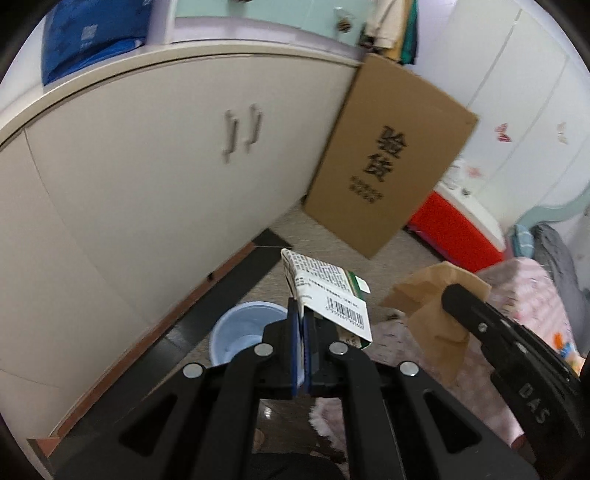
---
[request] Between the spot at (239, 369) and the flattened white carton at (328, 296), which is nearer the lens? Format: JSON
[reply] {"estimate": "spot at (239, 369)"}
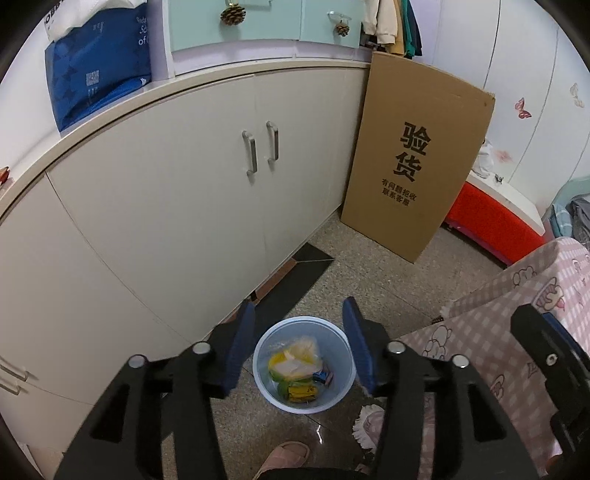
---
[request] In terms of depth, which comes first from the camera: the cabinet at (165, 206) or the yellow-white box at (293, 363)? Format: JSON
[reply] {"estimate": "cabinet"}
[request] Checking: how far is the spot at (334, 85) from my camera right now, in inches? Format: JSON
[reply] {"estimate_in": 20.6}
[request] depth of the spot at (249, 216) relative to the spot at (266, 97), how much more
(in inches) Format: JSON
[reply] {"estimate_in": 6.9}
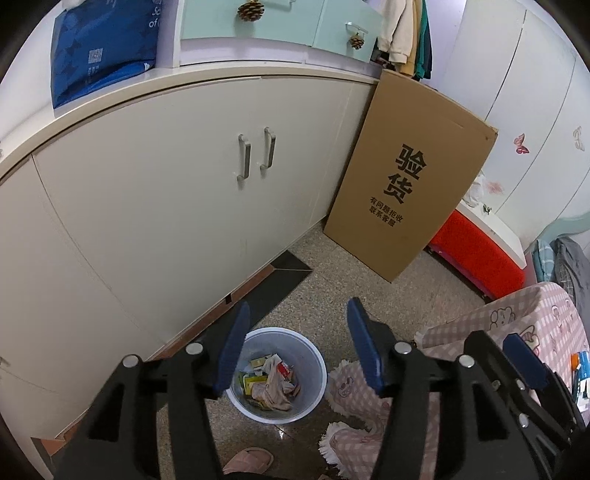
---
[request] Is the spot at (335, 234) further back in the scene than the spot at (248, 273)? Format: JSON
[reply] {"estimate": true}
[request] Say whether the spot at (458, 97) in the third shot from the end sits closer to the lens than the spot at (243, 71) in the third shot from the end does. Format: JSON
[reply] {"estimate": false}
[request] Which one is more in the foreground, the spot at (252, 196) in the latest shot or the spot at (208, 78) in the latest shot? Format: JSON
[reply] {"estimate": "spot at (208, 78) in the latest shot"}
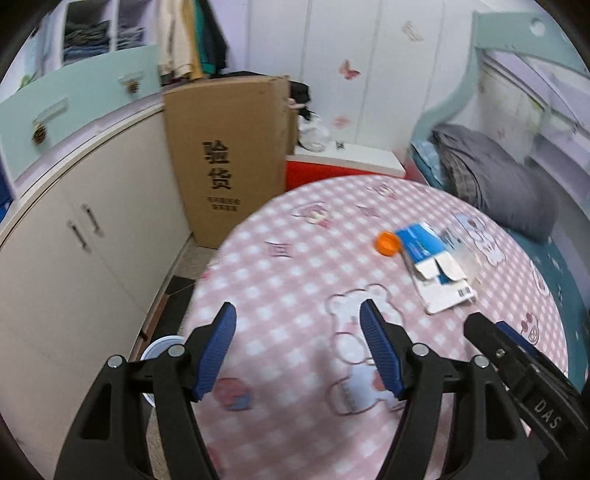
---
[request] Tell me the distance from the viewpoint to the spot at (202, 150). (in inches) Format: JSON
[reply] {"estimate_in": 30.2}
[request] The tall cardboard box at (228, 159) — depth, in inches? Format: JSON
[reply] {"estimate_in": 31.3}
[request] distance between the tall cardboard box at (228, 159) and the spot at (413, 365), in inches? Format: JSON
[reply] {"estimate_in": 34.4}
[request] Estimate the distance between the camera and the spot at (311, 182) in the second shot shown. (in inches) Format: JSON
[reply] {"estimate_in": 29.2}
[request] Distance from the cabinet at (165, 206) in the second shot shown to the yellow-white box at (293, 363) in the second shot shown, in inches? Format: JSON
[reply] {"estimate_in": 21.9}
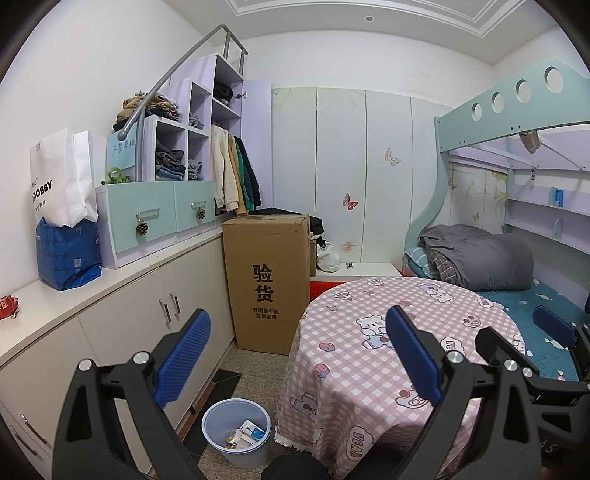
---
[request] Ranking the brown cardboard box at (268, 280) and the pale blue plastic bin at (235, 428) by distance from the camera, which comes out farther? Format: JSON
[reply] {"estimate": "brown cardboard box"}
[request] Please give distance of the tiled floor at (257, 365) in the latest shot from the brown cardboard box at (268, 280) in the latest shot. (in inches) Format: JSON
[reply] {"estimate_in": 20.9}
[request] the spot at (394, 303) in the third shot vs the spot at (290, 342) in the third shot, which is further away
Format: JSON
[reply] {"estimate": "spot at (394, 303) in the third shot"}
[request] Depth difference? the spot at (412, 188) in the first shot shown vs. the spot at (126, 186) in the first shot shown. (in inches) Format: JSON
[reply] {"estimate_in": 19.2}
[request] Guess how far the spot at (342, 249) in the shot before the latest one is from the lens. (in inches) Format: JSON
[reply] {"estimate_in": 9.9}
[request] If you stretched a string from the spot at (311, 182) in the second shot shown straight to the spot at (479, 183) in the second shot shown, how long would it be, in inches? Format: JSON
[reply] {"estimate_in": 35.4}
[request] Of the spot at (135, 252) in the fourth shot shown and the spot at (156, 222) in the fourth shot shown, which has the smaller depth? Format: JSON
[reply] {"estimate": "spot at (135, 252) in the fourth shot shown"}
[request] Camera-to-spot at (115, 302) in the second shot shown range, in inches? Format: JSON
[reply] {"estimate_in": 12.6}
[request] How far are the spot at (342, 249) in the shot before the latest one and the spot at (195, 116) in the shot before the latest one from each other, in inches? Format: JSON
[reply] {"estimate_in": 29.7}
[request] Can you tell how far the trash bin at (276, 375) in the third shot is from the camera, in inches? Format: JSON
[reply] {"estimate_in": 23.9}
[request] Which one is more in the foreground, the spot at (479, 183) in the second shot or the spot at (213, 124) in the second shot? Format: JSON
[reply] {"estimate": "spot at (213, 124) in the second shot"}
